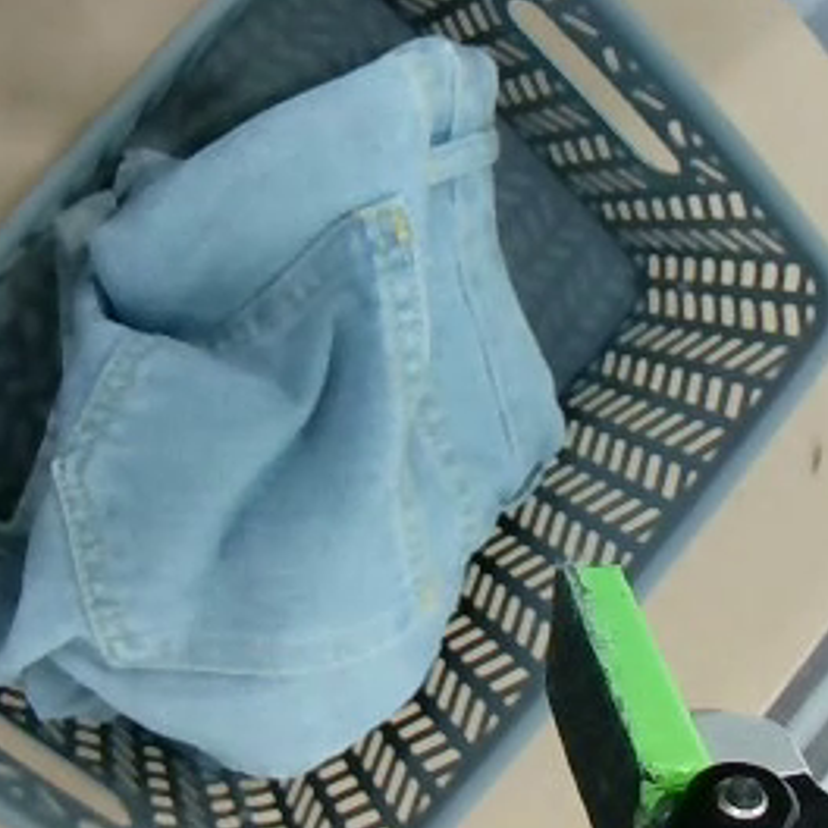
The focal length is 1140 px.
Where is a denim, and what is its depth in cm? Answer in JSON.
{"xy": [302, 418], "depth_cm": 30.6}
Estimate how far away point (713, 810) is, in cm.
9.2
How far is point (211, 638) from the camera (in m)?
0.30
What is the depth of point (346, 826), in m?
0.36
